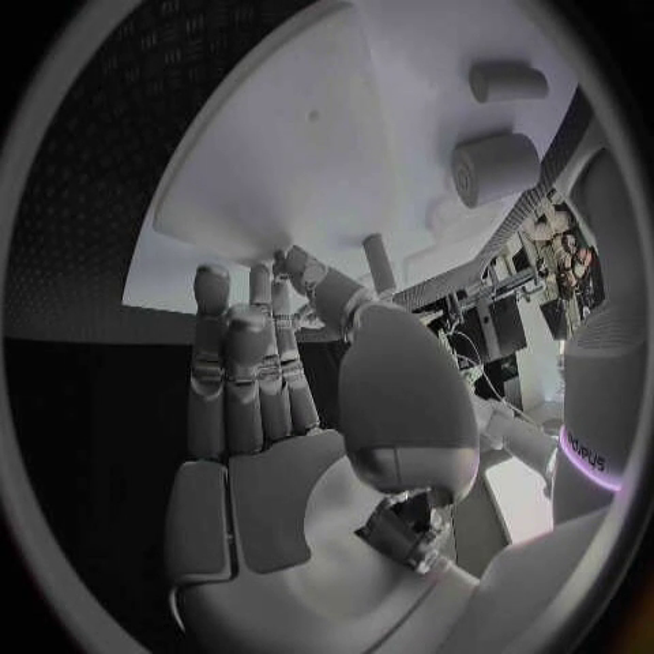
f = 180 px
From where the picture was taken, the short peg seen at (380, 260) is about 13.3cm away.
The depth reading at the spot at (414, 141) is 7.5cm.
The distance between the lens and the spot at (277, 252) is 12.3cm.
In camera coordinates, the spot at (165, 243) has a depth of 8.5cm.
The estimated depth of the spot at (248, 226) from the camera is 9.3cm.
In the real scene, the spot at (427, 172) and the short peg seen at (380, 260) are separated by 6.3cm, point to point.
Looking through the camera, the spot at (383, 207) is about 11.4cm away.
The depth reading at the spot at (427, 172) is 9.7cm.
